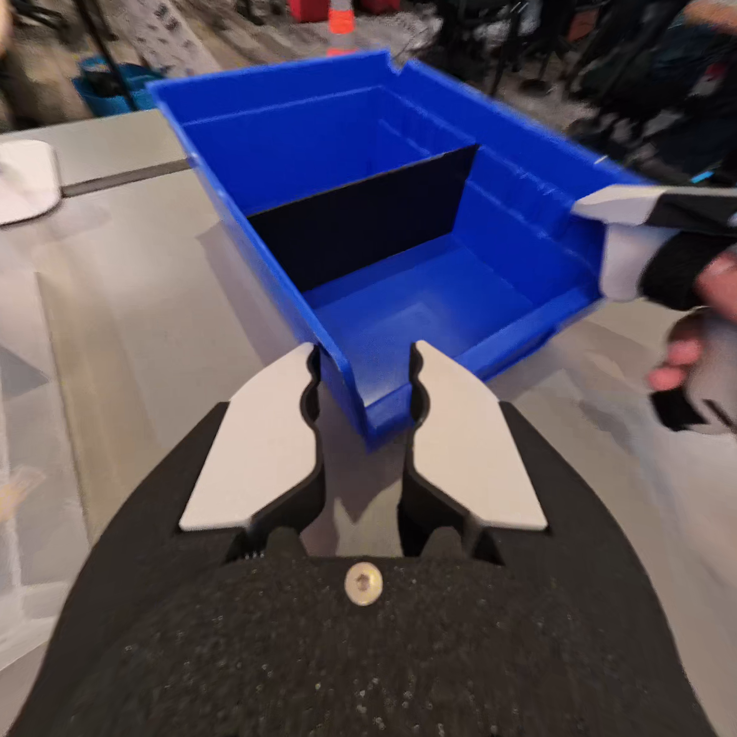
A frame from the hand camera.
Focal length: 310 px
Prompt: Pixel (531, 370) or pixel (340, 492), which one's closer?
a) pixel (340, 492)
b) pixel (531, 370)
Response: a

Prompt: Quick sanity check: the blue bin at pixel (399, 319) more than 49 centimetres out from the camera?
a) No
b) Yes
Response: a

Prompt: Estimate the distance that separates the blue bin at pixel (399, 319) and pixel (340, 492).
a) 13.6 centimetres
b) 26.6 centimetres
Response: a

